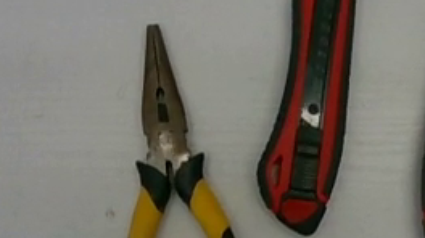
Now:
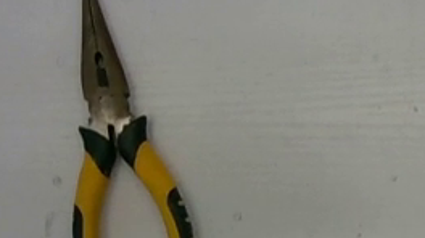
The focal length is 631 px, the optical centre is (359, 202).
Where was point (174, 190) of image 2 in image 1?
[228, 230]
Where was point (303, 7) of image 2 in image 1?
[364, 51]
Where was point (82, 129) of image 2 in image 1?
[140, 163]
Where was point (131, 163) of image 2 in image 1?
[186, 200]
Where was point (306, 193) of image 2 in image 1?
out of view
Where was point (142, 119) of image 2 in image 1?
[200, 156]
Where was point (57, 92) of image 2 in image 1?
[116, 125]
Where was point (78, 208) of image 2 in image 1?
out of view
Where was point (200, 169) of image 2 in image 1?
[254, 209]
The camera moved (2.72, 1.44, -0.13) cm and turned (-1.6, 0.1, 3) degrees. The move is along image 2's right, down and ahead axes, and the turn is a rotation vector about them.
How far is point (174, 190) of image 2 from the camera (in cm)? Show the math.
Same point in image 1: (228, 230)
Lens distortion: small
With the camera's turn undone = (228, 230) rotated by (1.6, -0.1, -3) degrees = (228, 219)
Shift in x = 228 - 174 = 54 px
Pixels from centre = 228 - 359 = -131 px
Depth = (focal length * move right - pixels from centre * move ahead) / shift = (631 * 2.72 - (-131) * (-0.13)) / 54 = (1716.32 - 17.03) / 54 = 1699.29 / 54 = 31.5 cm
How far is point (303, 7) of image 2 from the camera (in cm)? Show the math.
Same point in image 1: (364, 51)
Lens distortion: small
With the camera's turn undone = (364, 51) rotated by (1.6, -0.1, -3) degrees = (355, 32)
Shift in x = 355 - 303 = 52 px
Pixels from centre = 355 - 359 = -4 px
Depth = (focal length * move right - pixels from centre * move ahead) / shift = (631 * 2.72 - (-4) * (-0.13)) / 52 = (1716.32 - 0.52) / 52 = 1715.8 / 52 = 33.0 cm
